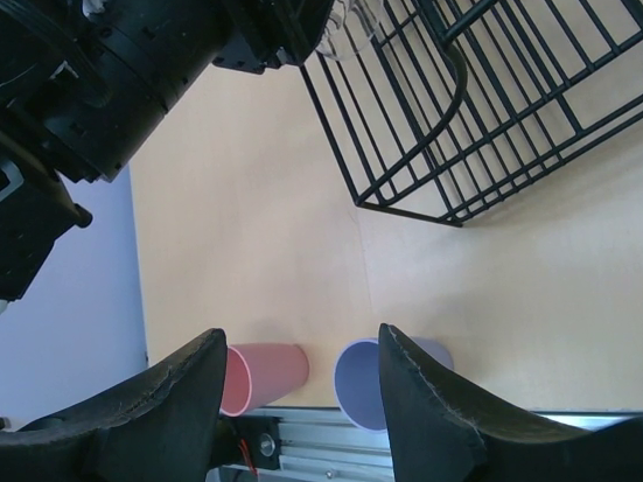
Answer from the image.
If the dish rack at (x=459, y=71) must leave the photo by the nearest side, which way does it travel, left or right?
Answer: Right.
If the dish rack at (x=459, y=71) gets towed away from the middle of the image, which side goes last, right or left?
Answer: Left.
